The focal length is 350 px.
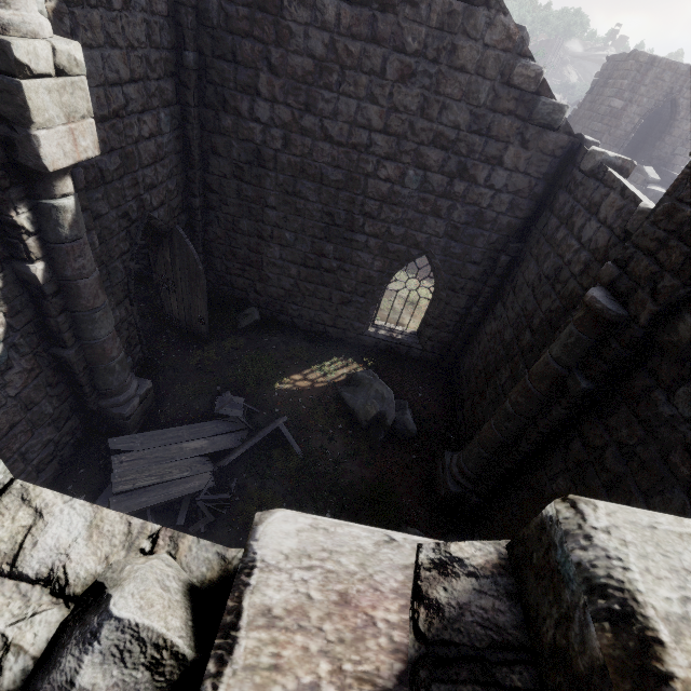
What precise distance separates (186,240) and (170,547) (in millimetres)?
8006

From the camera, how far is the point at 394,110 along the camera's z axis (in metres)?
7.56

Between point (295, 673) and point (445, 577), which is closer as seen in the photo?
point (295, 673)

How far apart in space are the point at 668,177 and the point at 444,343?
19.9 metres

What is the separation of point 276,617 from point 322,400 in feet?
27.8

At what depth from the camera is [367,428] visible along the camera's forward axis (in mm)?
9180

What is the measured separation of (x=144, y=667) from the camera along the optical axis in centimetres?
115

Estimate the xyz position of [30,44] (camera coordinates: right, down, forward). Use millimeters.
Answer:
(-3283, -3136, 3604)

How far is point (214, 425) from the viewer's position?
26.4 feet

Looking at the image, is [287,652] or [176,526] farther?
[176,526]

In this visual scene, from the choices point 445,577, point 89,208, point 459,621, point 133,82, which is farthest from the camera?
point 133,82

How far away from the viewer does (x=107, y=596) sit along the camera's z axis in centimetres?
131

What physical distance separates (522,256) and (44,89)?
9.31 meters

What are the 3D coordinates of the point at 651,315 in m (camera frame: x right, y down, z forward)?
(3.84, -0.37, 4.34)

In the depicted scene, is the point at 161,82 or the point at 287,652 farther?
the point at 161,82

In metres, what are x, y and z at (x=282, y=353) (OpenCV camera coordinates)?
(-1.96, 0.25, 10.71)

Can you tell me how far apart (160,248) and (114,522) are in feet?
28.1

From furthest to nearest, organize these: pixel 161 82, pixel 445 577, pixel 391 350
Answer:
pixel 391 350 > pixel 161 82 > pixel 445 577

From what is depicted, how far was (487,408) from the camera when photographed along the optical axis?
28.1ft

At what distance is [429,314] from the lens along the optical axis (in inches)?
432

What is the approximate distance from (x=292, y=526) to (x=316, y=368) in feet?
30.2

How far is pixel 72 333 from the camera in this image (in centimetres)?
593

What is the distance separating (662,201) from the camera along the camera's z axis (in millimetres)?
4586
